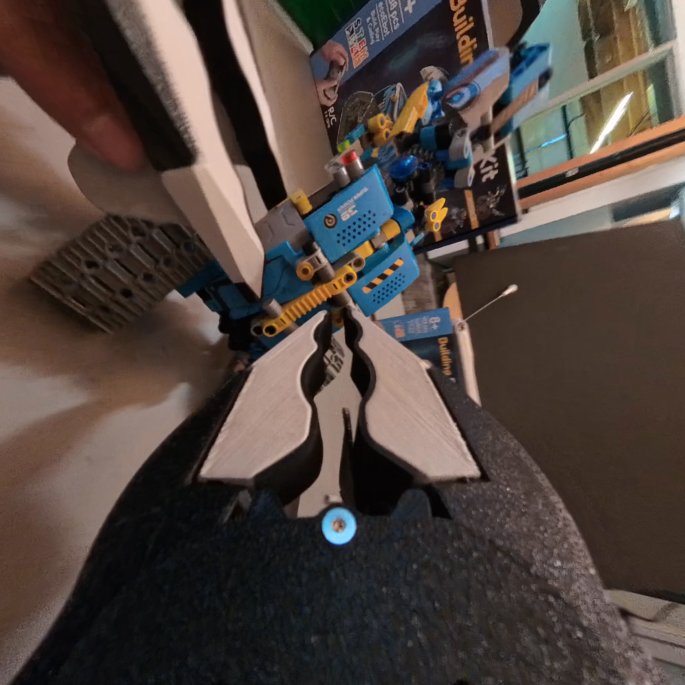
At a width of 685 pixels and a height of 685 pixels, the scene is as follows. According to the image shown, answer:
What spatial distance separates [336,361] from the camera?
0.630 ft

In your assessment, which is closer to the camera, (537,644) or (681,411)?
(537,644)

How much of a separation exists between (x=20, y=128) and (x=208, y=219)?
141 millimetres

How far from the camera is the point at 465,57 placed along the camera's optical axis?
327 millimetres

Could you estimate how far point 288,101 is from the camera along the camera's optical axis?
363 mm

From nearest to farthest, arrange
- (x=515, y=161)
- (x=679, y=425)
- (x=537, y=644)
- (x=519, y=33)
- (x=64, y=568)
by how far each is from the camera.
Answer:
(x=537, y=644), (x=64, y=568), (x=679, y=425), (x=519, y=33), (x=515, y=161)

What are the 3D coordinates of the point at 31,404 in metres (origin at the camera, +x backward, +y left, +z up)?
(-0.135, 0.146, -0.029)

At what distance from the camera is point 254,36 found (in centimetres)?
32.4

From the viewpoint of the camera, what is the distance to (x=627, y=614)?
1035mm

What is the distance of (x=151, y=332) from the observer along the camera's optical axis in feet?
0.604

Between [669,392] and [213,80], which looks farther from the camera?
[669,392]

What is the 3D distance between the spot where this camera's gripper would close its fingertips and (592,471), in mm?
411

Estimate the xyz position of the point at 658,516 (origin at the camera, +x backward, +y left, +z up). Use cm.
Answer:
(-34.1, -37.5, -20.7)

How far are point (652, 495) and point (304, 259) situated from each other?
19.47 inches

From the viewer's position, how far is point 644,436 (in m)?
0.351

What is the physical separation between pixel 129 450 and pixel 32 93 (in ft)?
0.524

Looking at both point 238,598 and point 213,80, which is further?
point 213,80

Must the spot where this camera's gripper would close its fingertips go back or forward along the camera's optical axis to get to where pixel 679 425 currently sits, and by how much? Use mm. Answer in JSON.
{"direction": "forward", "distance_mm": 195}

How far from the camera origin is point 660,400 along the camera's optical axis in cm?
35.2

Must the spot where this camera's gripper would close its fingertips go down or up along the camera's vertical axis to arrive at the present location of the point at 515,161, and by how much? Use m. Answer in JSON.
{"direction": "up", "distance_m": 2.319}

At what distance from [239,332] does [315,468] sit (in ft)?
0.344

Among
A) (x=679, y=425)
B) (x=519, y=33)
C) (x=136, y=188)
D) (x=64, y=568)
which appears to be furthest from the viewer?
(x=519, y=33)

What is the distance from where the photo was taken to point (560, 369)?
37.2 cm

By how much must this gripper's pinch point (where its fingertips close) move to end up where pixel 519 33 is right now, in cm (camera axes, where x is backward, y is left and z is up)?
(-116.0, -80.8, 139.8)

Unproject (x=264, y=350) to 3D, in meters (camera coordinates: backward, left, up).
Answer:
(-0.170, 0.046, -0.005)

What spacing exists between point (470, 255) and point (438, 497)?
0.412 metres

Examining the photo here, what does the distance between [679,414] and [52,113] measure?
0.581m
